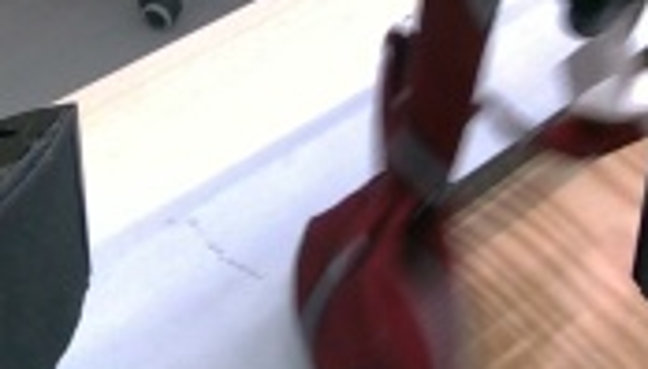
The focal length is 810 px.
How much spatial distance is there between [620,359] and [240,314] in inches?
4.95

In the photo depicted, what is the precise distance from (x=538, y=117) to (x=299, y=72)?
10.8 centimetres

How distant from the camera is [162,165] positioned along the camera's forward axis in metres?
0.330

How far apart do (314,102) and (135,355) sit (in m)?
0.137

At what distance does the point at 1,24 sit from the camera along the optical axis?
1263 mm

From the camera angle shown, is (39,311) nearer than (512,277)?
Yes

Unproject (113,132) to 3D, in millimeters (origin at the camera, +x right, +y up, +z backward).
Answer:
(-93, 23, -352)

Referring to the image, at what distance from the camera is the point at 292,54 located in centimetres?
37.9

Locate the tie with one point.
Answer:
(407,288)

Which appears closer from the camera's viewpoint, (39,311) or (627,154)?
(39,311)

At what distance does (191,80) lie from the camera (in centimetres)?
37.0

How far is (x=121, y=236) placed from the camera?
11.85 inches

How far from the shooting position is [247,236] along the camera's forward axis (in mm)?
303

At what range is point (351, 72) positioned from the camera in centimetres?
37.1

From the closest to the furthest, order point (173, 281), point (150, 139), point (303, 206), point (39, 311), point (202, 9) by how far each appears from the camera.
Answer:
point (39, 311) < point (173, 281) < point (303, 206) < point (150, 139) < point (202, 9)

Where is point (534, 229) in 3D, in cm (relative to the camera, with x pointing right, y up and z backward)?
(7.5, -1.5, -29.7)

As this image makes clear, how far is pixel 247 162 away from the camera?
32.3 centimetres

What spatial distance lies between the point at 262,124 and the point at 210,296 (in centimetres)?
8.8
